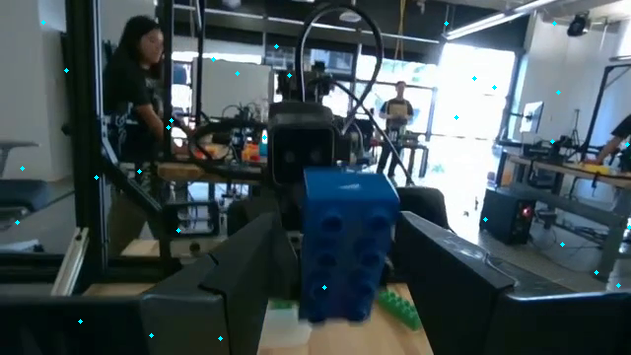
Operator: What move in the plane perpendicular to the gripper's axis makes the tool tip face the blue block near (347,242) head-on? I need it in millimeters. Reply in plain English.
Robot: Move 1 millimeter right and 5 millimeters down.
